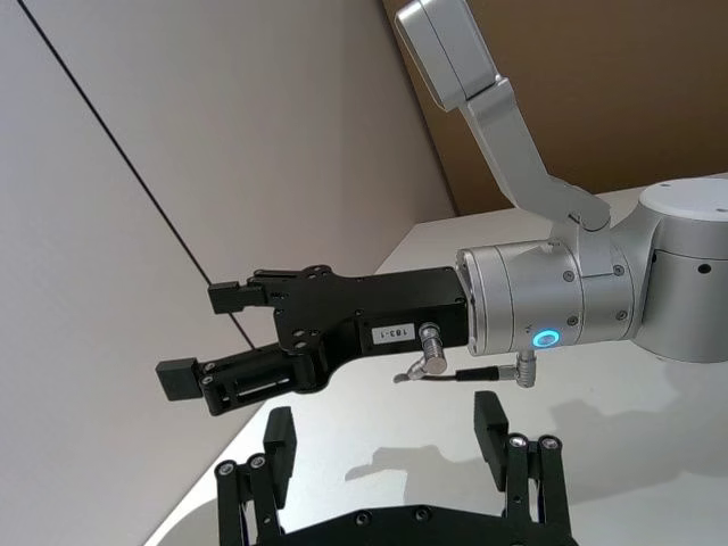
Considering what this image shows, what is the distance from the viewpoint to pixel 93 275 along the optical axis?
431mm

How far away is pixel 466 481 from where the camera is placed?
0.36 m

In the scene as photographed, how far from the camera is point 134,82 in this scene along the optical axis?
1.526 feet

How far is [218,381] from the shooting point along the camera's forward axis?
200 millimetres

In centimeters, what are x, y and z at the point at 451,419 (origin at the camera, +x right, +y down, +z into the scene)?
(8.0, 14.5, 42.4)

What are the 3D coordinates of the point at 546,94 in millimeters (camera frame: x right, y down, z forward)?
(283, -269, 700)

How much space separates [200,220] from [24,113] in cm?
18.7

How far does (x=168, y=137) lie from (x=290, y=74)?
0.687 feet

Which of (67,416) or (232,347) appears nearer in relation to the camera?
(67,416)

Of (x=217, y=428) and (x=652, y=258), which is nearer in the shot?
(x=652, y=258)

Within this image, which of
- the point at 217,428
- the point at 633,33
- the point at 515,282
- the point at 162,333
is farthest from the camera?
the point at 633,33

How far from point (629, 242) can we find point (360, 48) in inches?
24.72

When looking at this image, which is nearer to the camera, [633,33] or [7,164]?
[7,164]

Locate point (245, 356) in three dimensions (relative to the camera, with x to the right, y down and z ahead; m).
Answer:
(-0.057, 0.042, 0.209)

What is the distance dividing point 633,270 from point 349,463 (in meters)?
0.32

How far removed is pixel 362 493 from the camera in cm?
39.0

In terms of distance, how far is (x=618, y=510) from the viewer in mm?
298

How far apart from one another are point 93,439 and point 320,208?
39.6 cm

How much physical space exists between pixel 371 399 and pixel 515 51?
56.1 cm

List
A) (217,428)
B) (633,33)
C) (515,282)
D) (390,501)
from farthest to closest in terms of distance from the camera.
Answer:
(633,33) > (217,428) > (390,501) > (515,282)

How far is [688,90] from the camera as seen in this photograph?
60.6cm

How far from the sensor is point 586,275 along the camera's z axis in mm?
208

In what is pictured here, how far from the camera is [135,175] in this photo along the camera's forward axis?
0.47 m
